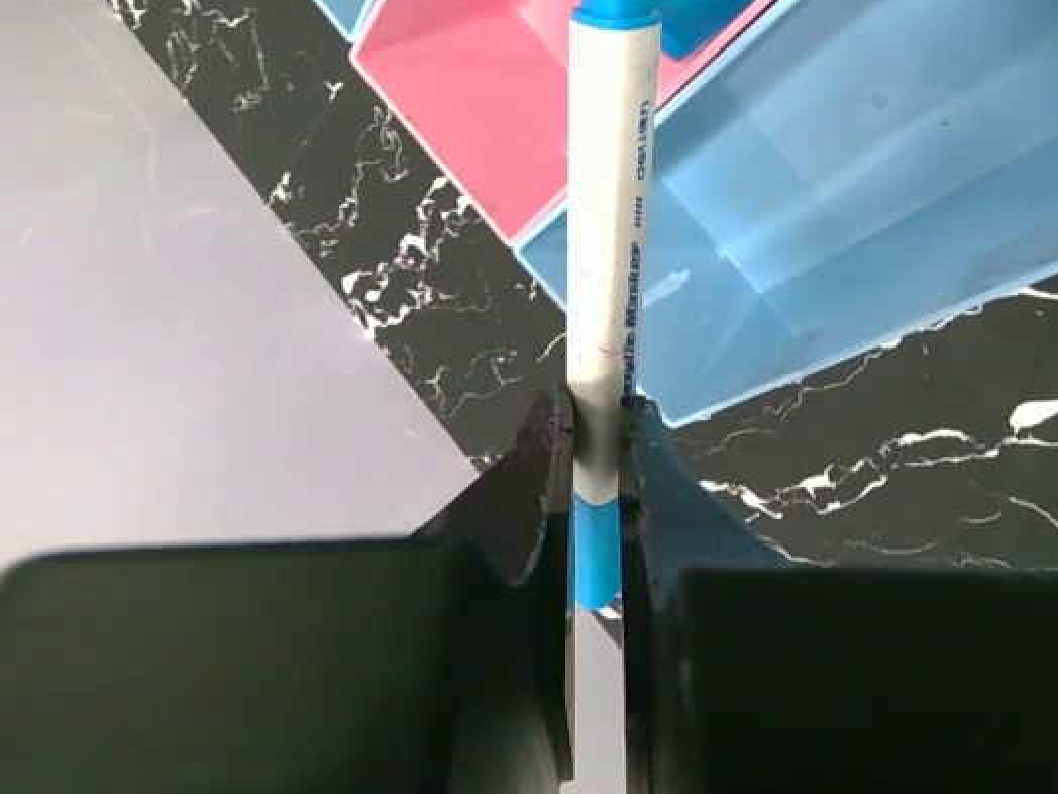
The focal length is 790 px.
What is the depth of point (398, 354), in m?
0.47
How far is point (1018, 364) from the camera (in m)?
0.24
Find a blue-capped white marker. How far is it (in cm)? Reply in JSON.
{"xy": [616, 41], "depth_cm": 10.8}
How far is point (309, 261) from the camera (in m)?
0.47
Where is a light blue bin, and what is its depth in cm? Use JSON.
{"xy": [980, 106], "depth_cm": 20.5}
